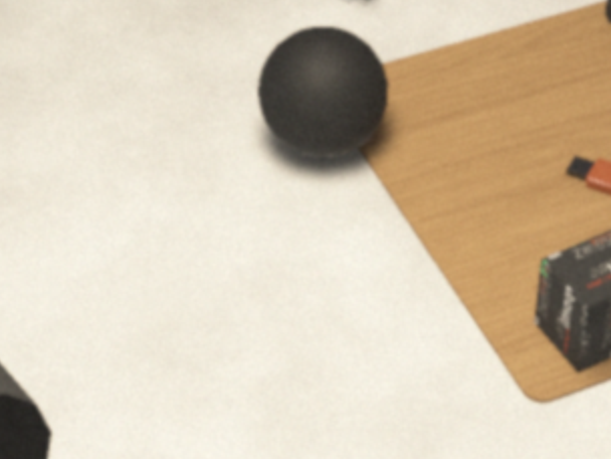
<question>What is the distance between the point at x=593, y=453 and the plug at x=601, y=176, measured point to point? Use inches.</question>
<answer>6.7</answer>
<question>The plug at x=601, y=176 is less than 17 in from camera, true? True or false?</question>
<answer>false</answer>
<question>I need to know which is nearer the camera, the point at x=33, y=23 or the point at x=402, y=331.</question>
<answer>point at x=402, y=331</answer>
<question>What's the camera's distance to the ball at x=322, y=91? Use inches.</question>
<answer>35.8</answer>
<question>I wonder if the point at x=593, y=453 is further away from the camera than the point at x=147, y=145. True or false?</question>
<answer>false</answer>
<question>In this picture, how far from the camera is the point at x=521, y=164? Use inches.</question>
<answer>37.5</answer>
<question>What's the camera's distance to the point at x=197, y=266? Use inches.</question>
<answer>35.7</answer>
